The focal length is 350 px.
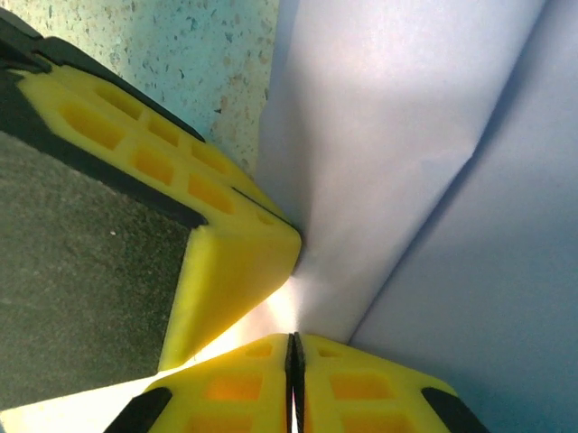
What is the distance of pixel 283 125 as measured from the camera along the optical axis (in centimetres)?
9.2

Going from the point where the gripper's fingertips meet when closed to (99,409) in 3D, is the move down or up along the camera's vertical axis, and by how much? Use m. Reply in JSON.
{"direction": "down", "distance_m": 0.058}

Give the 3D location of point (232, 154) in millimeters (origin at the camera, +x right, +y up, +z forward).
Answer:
(-17, 19, 104)

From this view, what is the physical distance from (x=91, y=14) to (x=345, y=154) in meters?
0.134

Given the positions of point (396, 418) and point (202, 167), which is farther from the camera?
point (202, 167)

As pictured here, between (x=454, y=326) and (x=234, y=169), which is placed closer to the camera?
(x=454, y=326)

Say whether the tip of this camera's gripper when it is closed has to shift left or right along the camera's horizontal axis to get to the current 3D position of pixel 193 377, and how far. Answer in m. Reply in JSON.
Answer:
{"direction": "left", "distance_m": 0.020}

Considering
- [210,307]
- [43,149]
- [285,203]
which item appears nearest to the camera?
[43,149]

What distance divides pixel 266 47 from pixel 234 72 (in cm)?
1.3

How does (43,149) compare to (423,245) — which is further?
(423,245)

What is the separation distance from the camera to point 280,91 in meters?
0.092

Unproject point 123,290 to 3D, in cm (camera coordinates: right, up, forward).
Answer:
(-2.6, -1.1, 5.5)

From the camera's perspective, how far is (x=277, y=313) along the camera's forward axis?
0.099m

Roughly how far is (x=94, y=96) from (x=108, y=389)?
0.147m

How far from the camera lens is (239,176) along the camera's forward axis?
0.092m

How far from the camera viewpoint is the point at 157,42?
12.0 cm

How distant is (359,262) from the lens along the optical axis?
0.081 meters

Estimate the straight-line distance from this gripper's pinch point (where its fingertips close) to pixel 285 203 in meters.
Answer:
0.039

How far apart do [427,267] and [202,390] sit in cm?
5.0

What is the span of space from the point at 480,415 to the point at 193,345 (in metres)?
0.059

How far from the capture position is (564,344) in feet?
0.201

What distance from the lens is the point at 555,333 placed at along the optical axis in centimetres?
6.2

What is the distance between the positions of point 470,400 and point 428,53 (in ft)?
0.228

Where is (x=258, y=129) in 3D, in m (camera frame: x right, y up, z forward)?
(-0.009, 0.025, 0.098)

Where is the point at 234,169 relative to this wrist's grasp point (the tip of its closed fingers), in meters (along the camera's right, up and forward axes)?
(-0.016, 0.048, 0.001)

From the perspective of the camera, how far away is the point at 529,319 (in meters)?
0.064

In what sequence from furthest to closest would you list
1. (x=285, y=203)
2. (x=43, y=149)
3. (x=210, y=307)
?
(x=285, y=203)
(x=210, y=307)
(x=43, y=149)
